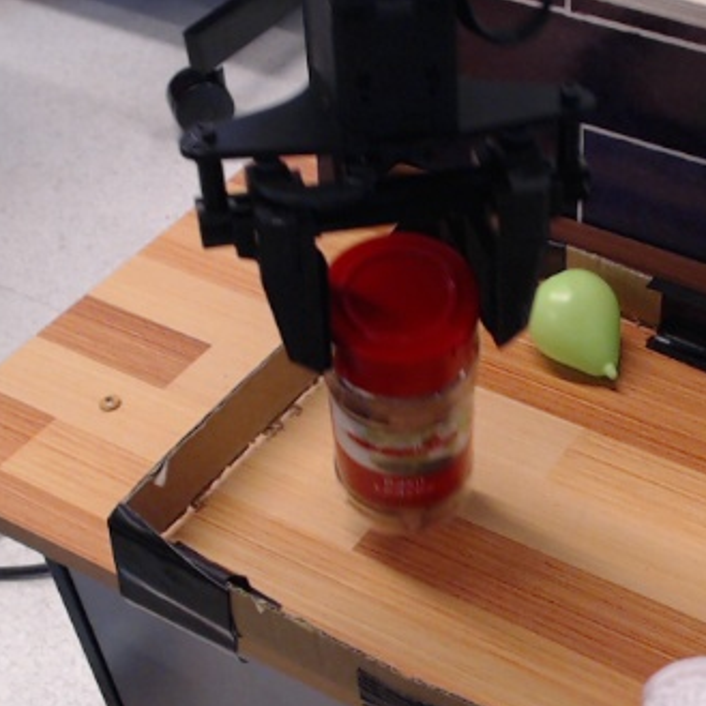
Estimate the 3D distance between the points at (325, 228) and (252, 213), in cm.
2.2
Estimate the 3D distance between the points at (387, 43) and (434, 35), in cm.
1.1
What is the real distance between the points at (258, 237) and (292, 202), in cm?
1.5
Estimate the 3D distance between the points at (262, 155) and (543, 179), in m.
0.07
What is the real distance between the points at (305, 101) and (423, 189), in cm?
3.7
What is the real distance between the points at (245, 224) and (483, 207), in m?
0.06
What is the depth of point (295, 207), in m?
0.33
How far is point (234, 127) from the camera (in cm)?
32.3
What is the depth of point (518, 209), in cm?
33.8
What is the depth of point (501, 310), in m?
0.36
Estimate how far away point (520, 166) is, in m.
0.34
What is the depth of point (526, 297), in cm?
35.7
